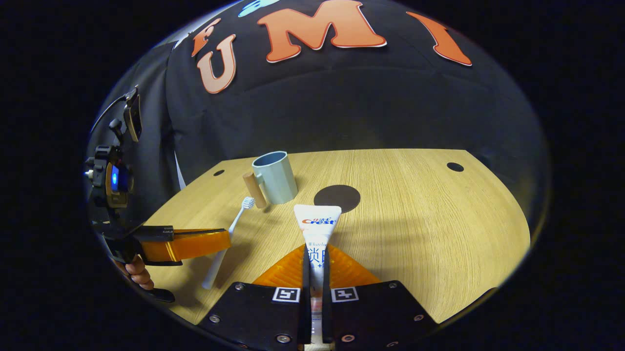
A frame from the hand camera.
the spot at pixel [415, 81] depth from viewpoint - 10.3 inches
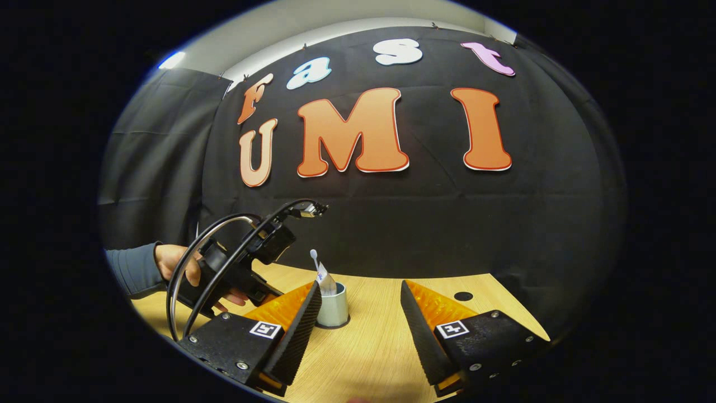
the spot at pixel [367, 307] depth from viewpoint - 13.9 inches
